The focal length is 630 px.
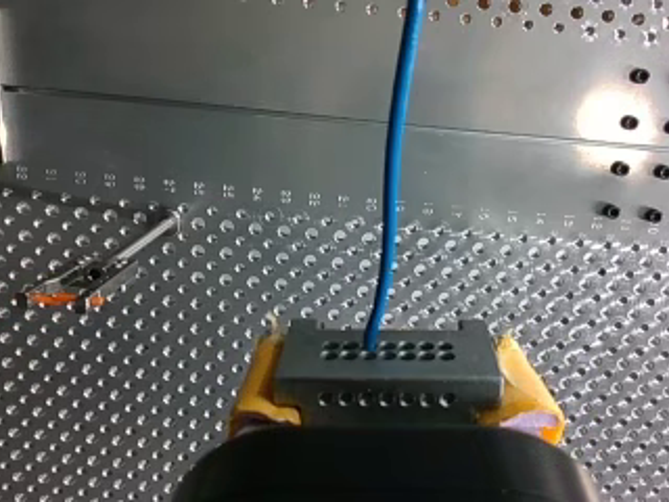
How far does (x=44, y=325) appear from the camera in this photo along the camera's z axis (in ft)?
1.58

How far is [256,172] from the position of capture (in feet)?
1.44

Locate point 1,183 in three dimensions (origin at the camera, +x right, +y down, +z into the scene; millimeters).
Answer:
(-228, -46, 452)

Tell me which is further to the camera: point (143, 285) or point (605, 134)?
point (143, 285)

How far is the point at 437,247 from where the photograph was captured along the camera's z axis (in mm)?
445

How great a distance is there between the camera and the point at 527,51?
40.5cm

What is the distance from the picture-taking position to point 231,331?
47.3 centimetres

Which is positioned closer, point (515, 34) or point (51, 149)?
point (515, 34)

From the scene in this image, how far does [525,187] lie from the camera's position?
430mm

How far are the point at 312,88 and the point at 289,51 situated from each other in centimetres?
2.7

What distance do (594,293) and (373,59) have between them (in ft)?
0.75

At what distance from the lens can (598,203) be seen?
430 millimetres

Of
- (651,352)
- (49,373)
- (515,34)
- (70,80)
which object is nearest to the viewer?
(515,34)

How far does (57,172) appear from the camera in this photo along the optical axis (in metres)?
0.45

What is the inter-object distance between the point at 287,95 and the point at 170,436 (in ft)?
0.91

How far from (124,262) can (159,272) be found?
12.3 centimetres

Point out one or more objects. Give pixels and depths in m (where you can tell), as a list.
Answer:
- connector [389,367]
- desk [667,314]: 0.449 m

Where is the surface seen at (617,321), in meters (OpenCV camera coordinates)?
(0.210, 0.052, 0.454)
